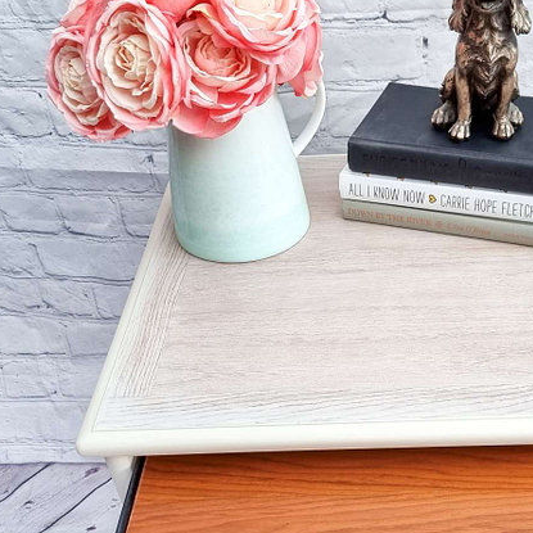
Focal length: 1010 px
Operator: Does the mint green ceramic jug at pixel (242, 185) stretch wider than 9.3 cm?
Robot: Yes.
Operator: whats closer to the camera the black hardcover book at pixel (473, 156) or the rose bouquet at pixel (183, 39)
Robot: The closer one is the rose bouquet.
Operator: Report the depth value at the mint green ceramic jug at pixel (242, 185). Report lengths in cm.
Robot: Around 91.5 cm.
